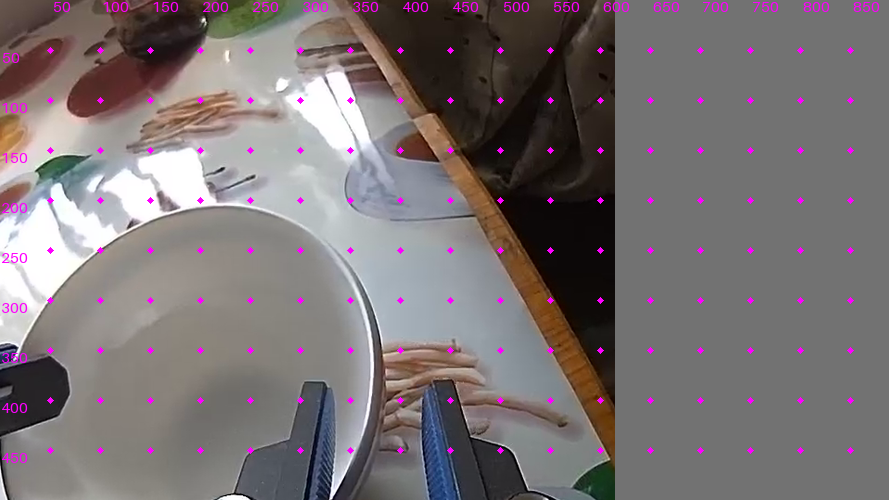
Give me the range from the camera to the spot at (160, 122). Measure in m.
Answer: about 0.316 meters
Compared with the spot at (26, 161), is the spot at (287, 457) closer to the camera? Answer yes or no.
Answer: yes
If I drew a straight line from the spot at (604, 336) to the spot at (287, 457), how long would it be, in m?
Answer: about 0.477 meters
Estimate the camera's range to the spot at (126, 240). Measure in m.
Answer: about 0.169 meters
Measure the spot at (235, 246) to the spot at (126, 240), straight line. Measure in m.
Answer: about 0.036 meters
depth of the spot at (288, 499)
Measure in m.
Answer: about 0.082 meters
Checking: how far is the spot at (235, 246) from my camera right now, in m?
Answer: about 0.161 meters
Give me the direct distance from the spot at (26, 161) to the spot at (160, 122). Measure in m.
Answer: about 0.110 meters
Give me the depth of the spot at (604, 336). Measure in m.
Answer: about 0.478 meters
